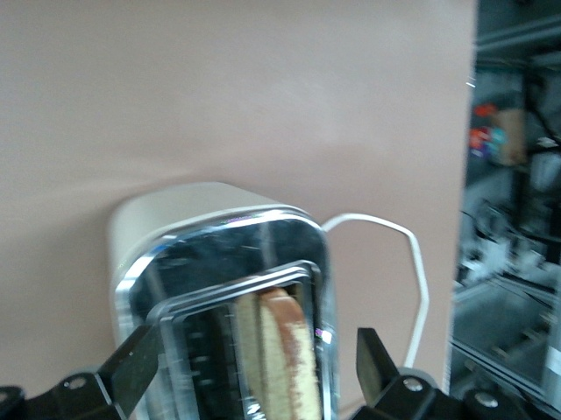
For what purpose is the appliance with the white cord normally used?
Toasting slices of bread

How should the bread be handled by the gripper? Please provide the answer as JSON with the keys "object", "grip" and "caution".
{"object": "bread", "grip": "light, even pressure on its flat faces", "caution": "avoid squeezing hard, as it may be crushed or torn"}

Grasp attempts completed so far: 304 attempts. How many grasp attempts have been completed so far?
304 attempts

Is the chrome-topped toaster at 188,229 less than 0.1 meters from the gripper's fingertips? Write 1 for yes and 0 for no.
1

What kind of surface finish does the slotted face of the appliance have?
It has a shiny, mirror-like chrome finish.

